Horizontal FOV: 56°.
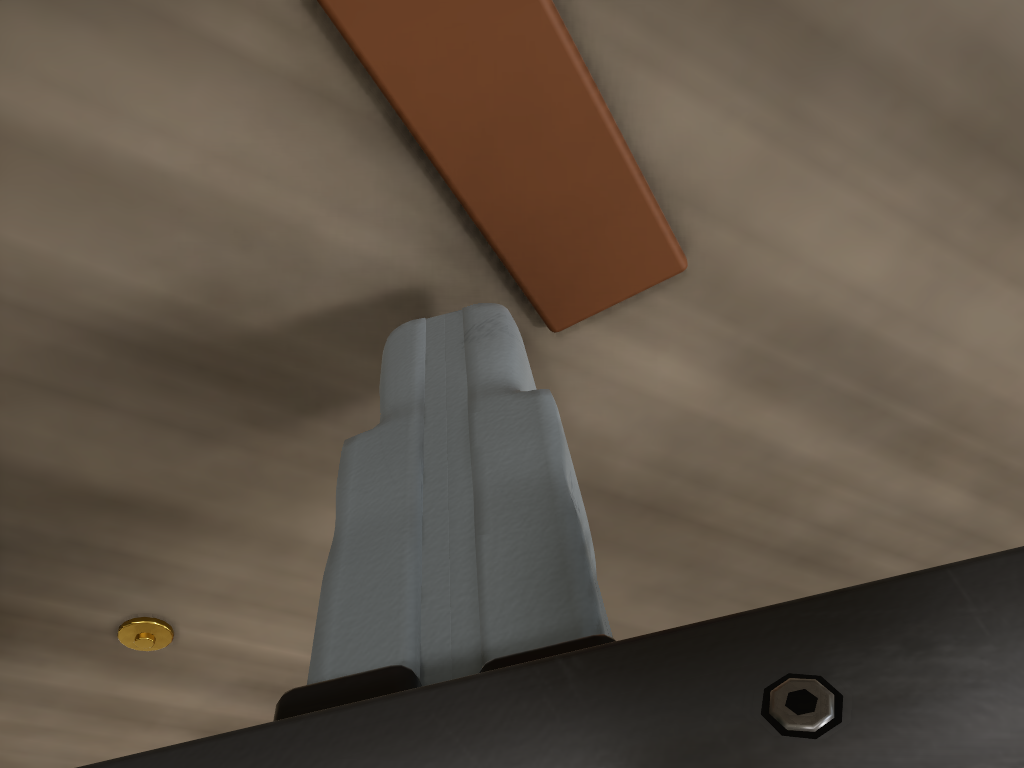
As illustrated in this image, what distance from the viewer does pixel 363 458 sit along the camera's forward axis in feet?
0.383

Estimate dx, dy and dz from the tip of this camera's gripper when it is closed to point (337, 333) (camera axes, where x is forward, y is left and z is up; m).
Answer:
(0.012, 0.022, 0.006)

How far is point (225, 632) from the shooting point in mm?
221

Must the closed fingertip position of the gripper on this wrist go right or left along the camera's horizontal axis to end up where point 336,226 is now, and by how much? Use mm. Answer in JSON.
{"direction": "left", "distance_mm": 19}

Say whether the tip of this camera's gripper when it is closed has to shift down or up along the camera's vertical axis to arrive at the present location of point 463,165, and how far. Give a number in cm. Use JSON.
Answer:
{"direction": "up", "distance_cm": 2.9}

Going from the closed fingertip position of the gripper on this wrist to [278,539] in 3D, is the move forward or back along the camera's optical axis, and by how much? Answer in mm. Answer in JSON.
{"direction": "forward", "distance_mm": 48}

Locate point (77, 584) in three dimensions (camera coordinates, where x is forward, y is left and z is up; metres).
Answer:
(0.202, 0.091, -0.042)

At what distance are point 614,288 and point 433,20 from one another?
0.054 metres

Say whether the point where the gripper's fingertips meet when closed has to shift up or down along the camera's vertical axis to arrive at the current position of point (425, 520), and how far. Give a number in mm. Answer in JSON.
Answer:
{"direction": "down", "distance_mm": 18}

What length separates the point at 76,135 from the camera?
13.4 cm

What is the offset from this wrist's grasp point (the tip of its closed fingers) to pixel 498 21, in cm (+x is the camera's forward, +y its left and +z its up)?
(-2.6, -0.6, 4.5)

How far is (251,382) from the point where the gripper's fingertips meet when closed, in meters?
0.042

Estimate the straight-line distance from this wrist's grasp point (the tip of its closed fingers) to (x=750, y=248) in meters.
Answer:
0.053

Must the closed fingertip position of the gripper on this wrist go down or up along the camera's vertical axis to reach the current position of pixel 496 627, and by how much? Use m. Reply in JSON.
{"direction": "down", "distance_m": 0.025}

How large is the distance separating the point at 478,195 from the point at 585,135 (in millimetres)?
18

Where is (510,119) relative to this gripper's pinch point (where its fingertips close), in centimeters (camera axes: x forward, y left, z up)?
(-1.6, -0.8, 3.5)

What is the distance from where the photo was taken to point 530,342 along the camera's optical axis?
171mm

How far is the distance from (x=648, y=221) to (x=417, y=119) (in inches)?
1.58

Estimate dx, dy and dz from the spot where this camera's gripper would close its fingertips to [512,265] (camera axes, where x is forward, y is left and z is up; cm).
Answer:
(0.1, -0.8, 1.6)

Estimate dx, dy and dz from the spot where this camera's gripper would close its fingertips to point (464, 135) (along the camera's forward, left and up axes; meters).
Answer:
(-0.015, -0.001, 0.032)
